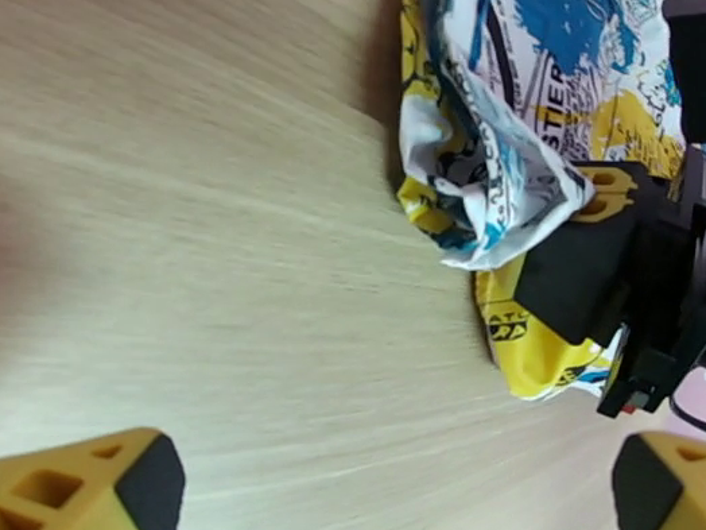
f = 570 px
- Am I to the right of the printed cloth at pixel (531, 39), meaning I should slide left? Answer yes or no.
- no
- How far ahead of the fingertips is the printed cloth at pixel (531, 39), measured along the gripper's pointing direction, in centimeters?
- 19.3 cm.
